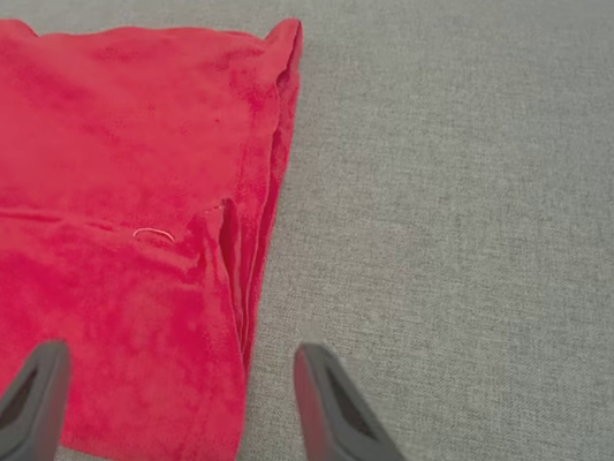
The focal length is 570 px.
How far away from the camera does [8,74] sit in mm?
292

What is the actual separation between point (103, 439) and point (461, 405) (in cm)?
12.4

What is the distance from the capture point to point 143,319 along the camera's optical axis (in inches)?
8.10

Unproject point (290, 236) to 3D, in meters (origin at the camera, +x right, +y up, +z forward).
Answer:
(-0.007, -0.003, 0.244)

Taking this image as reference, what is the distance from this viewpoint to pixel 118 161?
259 mm

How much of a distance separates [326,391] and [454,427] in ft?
0.408

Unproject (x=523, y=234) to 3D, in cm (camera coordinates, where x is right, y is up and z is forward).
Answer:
(8.5, -0.2, 25.4)

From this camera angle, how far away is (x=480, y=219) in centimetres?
25.8

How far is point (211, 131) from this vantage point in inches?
10.70

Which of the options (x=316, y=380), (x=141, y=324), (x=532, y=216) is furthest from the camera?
(x=532, y=216)

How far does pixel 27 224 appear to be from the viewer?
22.4cm

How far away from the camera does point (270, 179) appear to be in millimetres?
255

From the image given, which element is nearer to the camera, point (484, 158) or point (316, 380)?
point (316, 380)

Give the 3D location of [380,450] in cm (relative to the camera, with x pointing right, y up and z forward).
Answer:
(1.0, -3.2, 8.6)

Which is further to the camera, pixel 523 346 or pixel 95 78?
pixel 95 78

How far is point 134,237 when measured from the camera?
22.3 cm

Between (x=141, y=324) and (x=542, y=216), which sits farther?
(x=542, y=216)

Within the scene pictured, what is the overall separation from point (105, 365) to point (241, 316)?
53mm

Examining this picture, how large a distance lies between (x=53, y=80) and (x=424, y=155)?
0.190 metres

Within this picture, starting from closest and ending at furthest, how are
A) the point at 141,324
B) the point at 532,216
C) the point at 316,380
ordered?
the point at 316,380, the point at 141,324, the point at 532,216

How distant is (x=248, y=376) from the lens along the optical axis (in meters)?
0.207

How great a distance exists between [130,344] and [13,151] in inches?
4.96

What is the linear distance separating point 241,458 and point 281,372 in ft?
0.110
